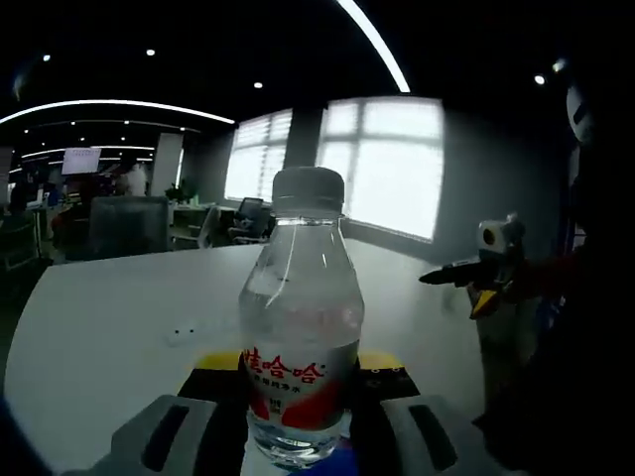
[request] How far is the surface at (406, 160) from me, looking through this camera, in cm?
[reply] 209.7 cm
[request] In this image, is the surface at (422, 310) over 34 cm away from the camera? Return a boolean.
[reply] true
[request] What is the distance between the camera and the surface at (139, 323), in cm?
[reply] 34.1 cm
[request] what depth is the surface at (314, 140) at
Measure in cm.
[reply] 283.7 cm
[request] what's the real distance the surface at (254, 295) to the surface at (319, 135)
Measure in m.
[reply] 3.201 m
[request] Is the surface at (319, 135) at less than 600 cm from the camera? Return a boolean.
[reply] true
